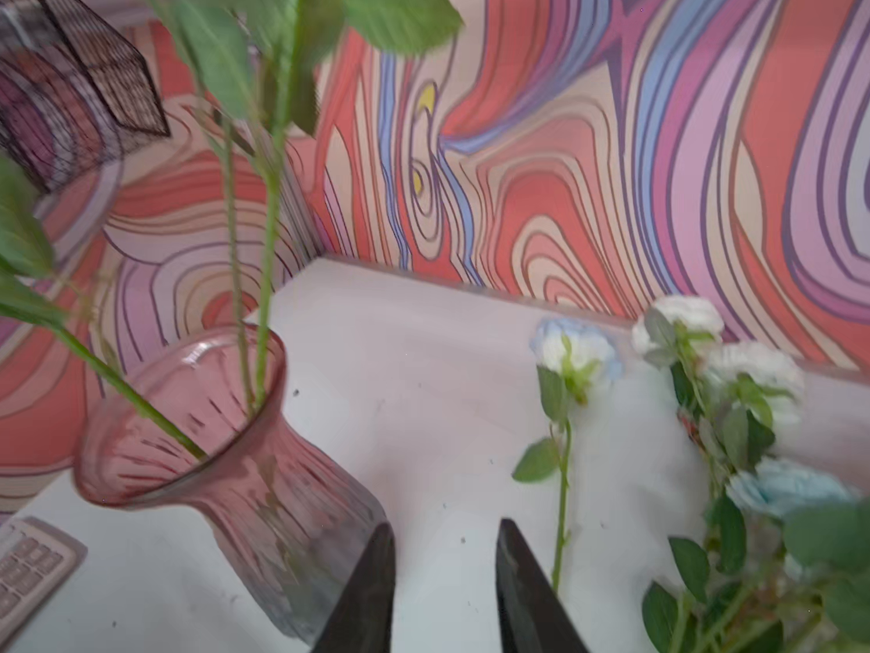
To bring the pink vase at column 288, row 510 to the pale blue flower at column 784, row 485, should the robot move it toward the left or the right side of the image? -> right
Compared with 2 cm, is the pale blue flower at column 784, row 485 narrower? Return a boolean. -> false
right or left: where does the stem at column 559, row 550 have to go to get to the pale blue flower at column 784, row 485? -> right
